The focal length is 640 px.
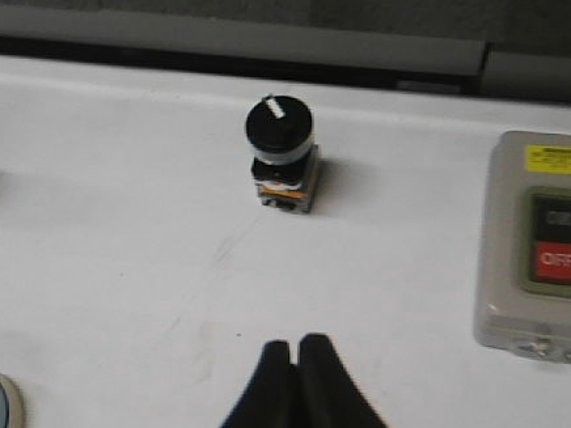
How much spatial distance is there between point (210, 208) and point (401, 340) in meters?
0.132

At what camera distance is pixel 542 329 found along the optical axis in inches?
11.09

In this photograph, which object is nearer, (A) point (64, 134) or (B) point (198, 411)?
(B) point (198, 411)

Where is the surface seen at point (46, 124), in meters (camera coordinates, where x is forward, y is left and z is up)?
(0.418, 0.153, 0.057)

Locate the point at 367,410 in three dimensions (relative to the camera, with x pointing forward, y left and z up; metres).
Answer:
(0.087, -0.011, -0.026)

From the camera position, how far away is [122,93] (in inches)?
16.65

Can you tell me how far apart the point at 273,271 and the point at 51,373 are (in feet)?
0.417

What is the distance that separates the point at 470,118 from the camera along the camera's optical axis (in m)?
0.384

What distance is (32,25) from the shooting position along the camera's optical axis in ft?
1.400

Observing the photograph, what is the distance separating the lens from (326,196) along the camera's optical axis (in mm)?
372

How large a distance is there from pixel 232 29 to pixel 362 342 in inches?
7.77

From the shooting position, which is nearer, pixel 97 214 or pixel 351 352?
pixel 351 352

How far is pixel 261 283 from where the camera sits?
13.84 inches

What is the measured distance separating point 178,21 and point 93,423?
23.1cm

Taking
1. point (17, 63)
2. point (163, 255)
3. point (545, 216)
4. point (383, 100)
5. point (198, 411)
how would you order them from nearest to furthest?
point (545, 216)
point (198, 411)
point (163, 255)
point (383, 100)
point (17, 63)

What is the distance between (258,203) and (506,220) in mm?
140

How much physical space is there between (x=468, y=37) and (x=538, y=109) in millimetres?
74

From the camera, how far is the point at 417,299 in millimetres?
337

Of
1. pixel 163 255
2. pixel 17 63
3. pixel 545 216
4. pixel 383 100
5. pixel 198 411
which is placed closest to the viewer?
pixel 545 216

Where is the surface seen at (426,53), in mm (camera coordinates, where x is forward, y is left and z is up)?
(377, -82, 94)

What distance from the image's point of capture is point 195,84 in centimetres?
42.0

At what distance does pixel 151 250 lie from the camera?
368 millimetres

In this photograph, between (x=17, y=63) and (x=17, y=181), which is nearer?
(x=17, y=181)
